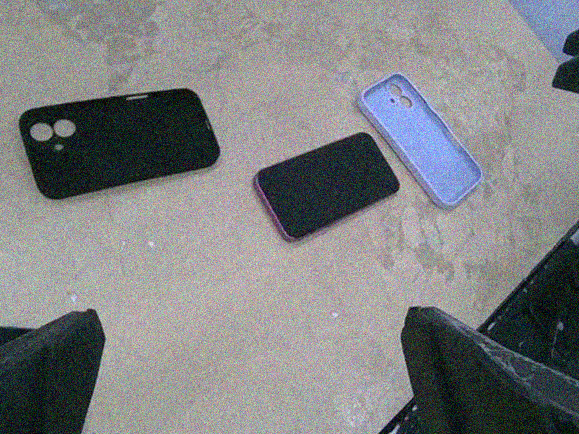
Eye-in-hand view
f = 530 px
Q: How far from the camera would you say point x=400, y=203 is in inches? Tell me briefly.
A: Point x=400, y=203 has a depth from the camera of 20.8 inches.
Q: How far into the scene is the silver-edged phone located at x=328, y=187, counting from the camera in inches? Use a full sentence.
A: From the viewpoint of this photo, the silver-edged phone located at x=328, y=187 is 19.4 inches away.
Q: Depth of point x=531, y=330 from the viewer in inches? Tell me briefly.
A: The scene depth at point x=531, y=330 is 20.7 inches.
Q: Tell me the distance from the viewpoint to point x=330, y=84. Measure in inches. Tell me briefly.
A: Point x=330, y=84 sits 21.8 inches from the camera.
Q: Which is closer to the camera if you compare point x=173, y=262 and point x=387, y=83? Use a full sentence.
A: Between point x=387, y=83 and point x=173, y=262, the nearer to the camera turns out to be point x=173, y=262.
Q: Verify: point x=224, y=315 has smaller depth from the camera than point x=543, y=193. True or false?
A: True
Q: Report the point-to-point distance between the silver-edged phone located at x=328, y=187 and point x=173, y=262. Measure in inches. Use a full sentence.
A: Going straight from the silver-edged phone located at x=328, y=187 to point x=173, y=262 covers 6.3 inches.
